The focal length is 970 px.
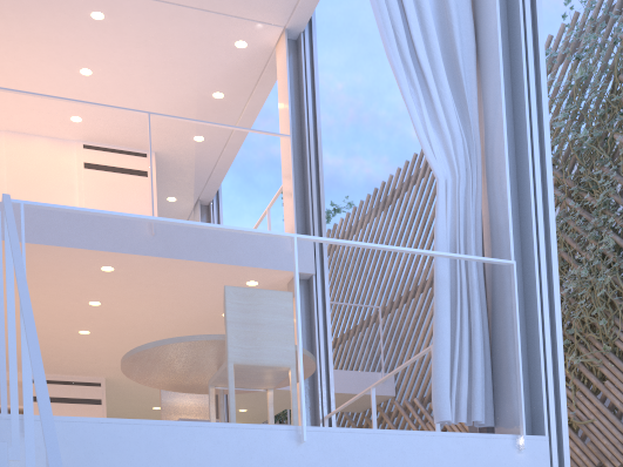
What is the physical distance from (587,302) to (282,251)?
66.4 inches

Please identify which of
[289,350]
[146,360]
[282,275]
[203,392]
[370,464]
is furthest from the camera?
[282,275]

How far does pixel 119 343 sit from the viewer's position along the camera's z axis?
5636 millimetres

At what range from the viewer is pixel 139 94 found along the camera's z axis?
5703mm

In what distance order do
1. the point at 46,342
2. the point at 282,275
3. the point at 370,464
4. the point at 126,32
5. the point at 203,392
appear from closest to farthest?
the point at 370,464 → the point at 203,392 → the point at 282,275 → the point at 126,32 → the point at 46,342

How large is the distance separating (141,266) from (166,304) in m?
0.49

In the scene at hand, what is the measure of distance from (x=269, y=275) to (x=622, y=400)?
73.2 inches

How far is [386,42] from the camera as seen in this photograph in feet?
10.3

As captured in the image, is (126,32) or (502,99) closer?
(502,99)

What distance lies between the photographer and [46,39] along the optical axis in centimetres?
527

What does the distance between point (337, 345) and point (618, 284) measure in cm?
326

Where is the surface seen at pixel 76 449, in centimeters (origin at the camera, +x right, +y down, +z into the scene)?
(-55, 49, 227)

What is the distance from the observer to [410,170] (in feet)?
24.0

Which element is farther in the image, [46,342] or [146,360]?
[46,342]

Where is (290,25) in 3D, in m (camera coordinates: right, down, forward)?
(-0.09, -0.91, 5.20)

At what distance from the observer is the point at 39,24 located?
5.16 meters

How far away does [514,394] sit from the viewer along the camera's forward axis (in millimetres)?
2766

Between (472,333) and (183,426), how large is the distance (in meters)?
0.95

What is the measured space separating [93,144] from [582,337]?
2.98 meters

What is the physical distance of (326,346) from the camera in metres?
4.68

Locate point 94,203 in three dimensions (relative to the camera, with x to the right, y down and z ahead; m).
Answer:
(-1.22, -0.13, 5.99)

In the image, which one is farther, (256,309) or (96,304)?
(96,304)

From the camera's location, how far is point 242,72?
18.2 feet
